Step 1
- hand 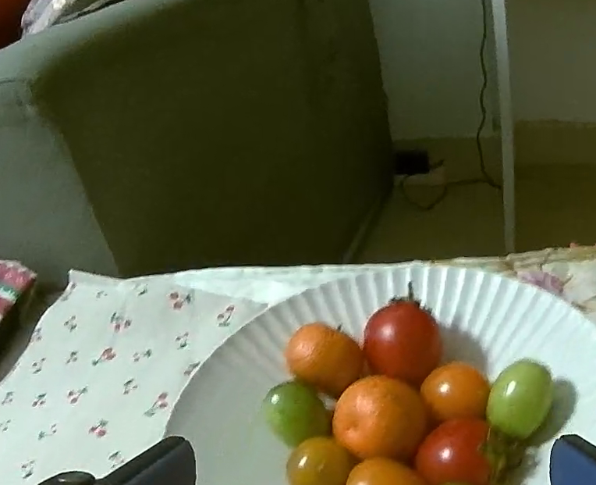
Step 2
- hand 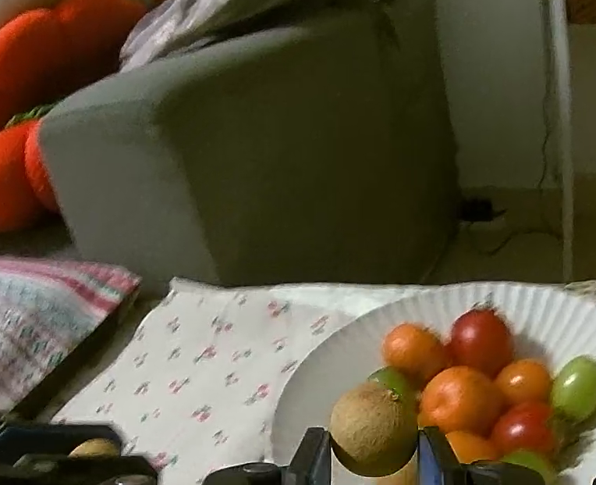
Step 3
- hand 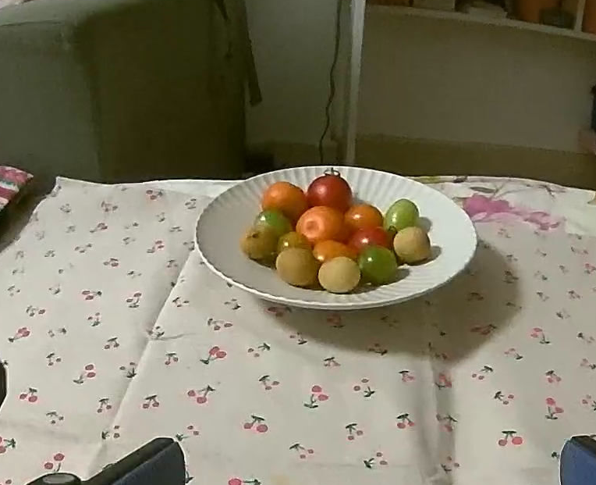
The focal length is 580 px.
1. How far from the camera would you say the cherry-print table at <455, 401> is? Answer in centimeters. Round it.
33
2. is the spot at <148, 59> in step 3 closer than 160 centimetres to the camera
yes
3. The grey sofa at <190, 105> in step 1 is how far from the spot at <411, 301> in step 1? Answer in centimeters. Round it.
32
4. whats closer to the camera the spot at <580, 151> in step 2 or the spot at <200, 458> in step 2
spot at <200, 458> in step 2
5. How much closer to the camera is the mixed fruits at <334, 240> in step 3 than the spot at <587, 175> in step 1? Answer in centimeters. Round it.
66
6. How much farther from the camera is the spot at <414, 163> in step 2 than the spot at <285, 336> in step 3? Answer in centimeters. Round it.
53
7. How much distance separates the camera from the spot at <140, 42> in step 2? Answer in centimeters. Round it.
70
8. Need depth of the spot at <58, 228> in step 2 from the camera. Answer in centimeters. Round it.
64
